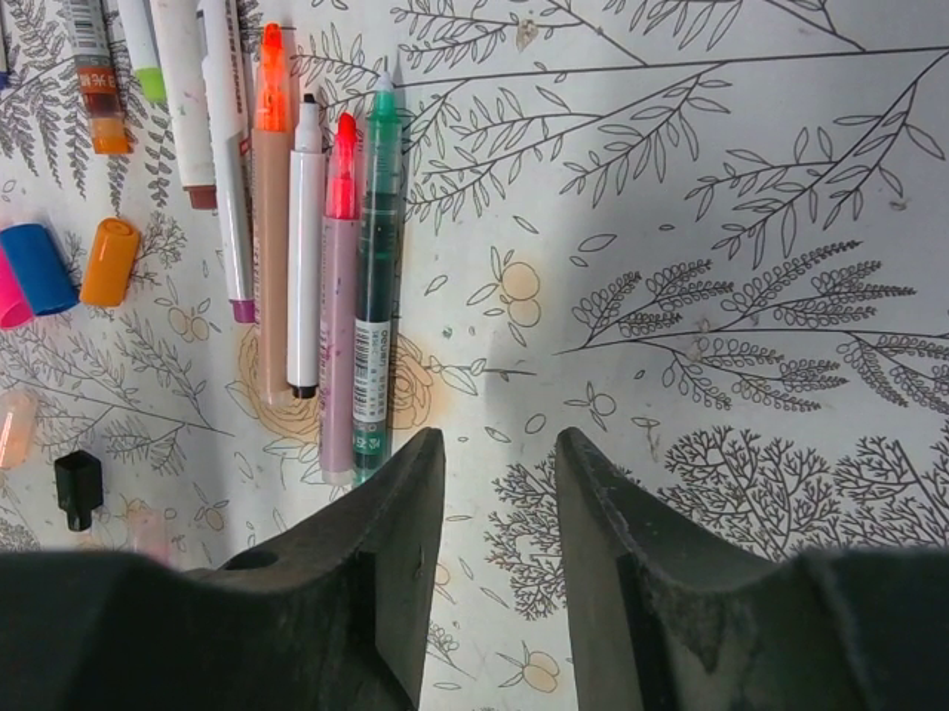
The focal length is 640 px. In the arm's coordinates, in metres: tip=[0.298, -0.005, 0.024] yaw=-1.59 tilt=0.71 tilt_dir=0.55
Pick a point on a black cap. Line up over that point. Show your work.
Black cap: at (77, 467)
Going straight down, the gripper lands at: (533, 410)
Offset right in the image ~ -0.195 m
Offset up in the image ~ -0.052 m
Image right, in the arm's axes = (cos(yaw), sin(yaw)) = (cos(-1.59), sin(-1.59)) = (-0.019, -1.000)
Image up, in the arm's axes = (-sin(yaw), cos(yaw)) = (1.000, -0.019)
Move = offset right * image right + offset up * image up = -0.195 * (-0.019, -1.000) + (-0.052) * (1.000, -0.019) = (-0.048, 0.196) m
Goal = tip + move = (0.298, -0.005) + (-0.048, 0.196) = (0.250, 0.191) m
Length of the move = sqrt((-0.048)**2 + 0.196**2) = 0.202 m
Lined up already (within 0.02 m)? 0.202 >= 0.02, so no
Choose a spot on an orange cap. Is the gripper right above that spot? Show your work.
Orange cap: at (113, 255)
Going straight down, the gripper lands at: (533, 410)
Offset right in the image ~ -0.147 m
Offset up in the image ~ 0.036 m
Image right, in the arm's axes = (cos(yaw), sin(yaw)) = (cos(-1.59), sin(-1.59)) = (-0.019, -1.000)
Image up, in the arm's axes = (-sin(yaw), cos(yaw)) = (1.000, -0.019)
Move = offset right * image right + offset up * image up = -0.147 * (-0.019, -1.000) + 0.036 * (1.000, -0.019) = (0.039, 0.146) m
Goal = tip + move = (0.298, -0.005) + (0.039, 0.146) = (0.337, 0.141) m
Length of the move = sqrt(0.039**2 + 0.146**2) = 0.151 m
Lined up (within 0.02 m)? 0.151 >= 0.02, so no
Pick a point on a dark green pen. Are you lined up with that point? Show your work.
Dark green pen: at (378, 230)
Going straight down, the gripper lands at: (533, 410)
Offset right in the image ~ -0.039 m
Offset up in the image ~ 0.046 m
Image right, in the arm's axes = (cos(yaw), sin(yaw)) = (cos(-1.59), sin(-1.59)) = (-0.019, -1.000)
Image up, in the arm's axes = (-sin(yaw), cos(yaw)) = (1.000, -0.019)
Move = offset right * image right + offset up * image up = -0.039 * (-0.019, -1.000) + 0.046 * (1.000, -0.019) = (0.047, 0.038) m
Goal = tip + move = (0.298, -0.005) + (0.047, 0.038) = (0.345, 0.033) m
Length of the move = sqrt(0.047**2 + 0.038**2) = 0.060 m
Lined up (within 0.02 m)? 0.060 >= 0.02, so no
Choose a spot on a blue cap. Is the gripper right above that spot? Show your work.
Blue cap: at (39, 267)
Going straight down, the gripper lands at: (533, 410)
Offset right in the image ~ -0.187 m
Offset up in the image ~ 0.030 m
Image right, in the arm's axes = (cos(yaw), sin(yaw)) = (cos(-1.59), sin(-1.59)) = (-0.019, -1.000)
Image up, in the arm's axes = (-sin(yaw), cos(yaw)) = (1.000, -0.019)
Move = offset right * image right + offset up * image up = -0.187 * (-0.019, -1.000) + 0.030 * (1.000, -0.019) = (0.034, 0.186) m
Goal = tip + move = (0.298, -0.005) + (0.034, 0.186) = (0.332, 0.181) m
Length of the move = sqrt(0.034**2 + 0.186**2) = 0.189 m
Lined up (within 0.02 m)? 0.189 >= 0.02, so no
